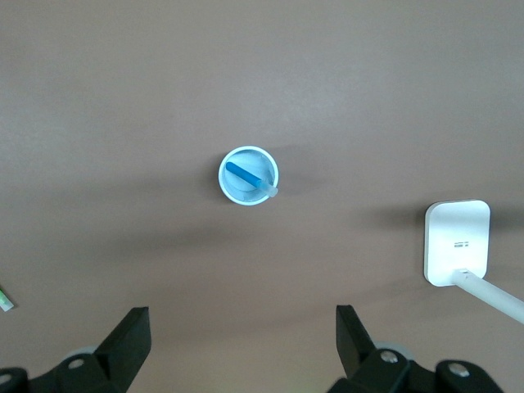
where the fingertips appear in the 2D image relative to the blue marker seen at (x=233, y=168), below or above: below
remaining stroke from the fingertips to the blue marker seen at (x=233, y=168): 38.4 centimetres
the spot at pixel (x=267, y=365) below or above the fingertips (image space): below
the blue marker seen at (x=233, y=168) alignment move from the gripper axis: 3.7 centimetres left, 6.6 centimetres up
